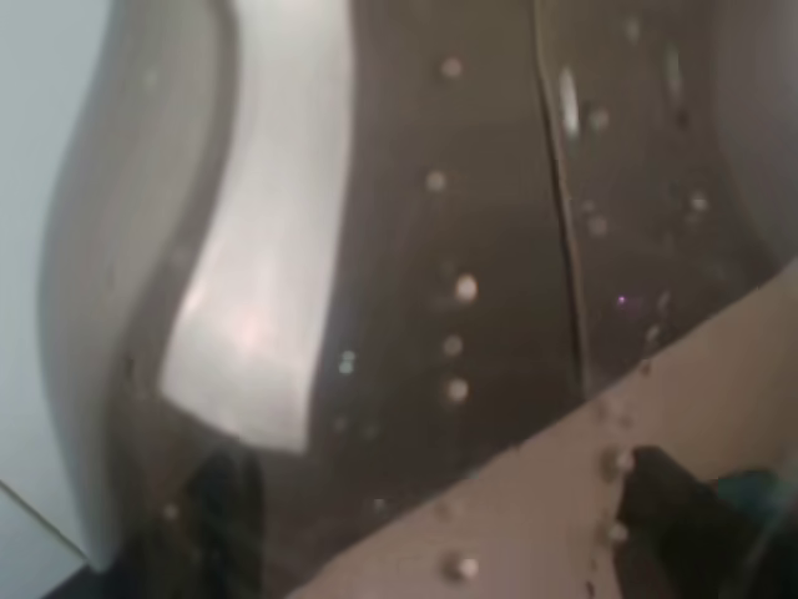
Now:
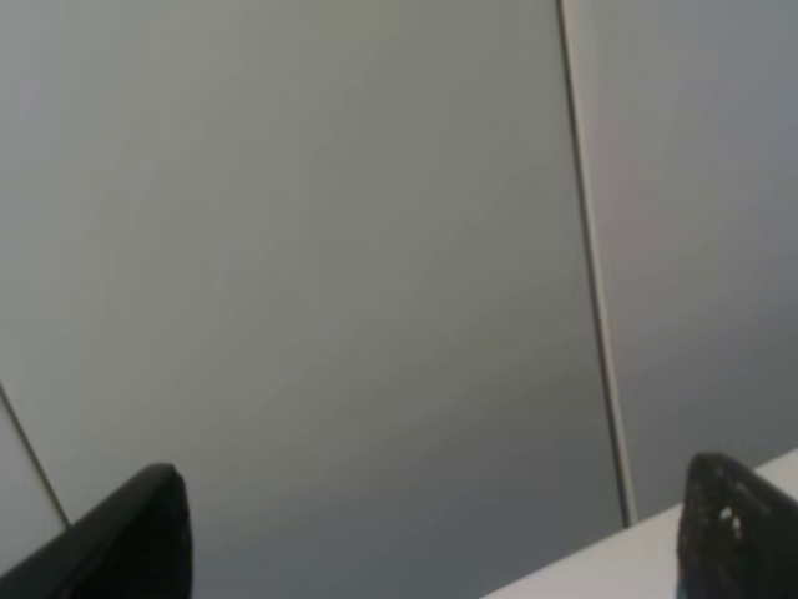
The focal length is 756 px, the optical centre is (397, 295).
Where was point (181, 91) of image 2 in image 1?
out of view
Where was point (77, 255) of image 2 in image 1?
out of view
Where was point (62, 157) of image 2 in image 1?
out of view
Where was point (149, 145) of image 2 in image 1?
out of view
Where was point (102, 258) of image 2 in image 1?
out of view
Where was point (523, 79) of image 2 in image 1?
out of view
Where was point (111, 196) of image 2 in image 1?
out of view
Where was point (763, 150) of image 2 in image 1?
out of view
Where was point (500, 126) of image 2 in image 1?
out of view
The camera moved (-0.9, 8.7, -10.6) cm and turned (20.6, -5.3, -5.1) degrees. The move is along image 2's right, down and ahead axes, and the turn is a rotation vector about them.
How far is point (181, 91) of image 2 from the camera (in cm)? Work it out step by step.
Match in image 1: out of view, so can't triangulate
Depth ≈ 42.9 cm
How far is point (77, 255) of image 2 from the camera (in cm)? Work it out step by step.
Match in image 1: out of view, so can't triangulate
Depth ≈ 43.4 cm
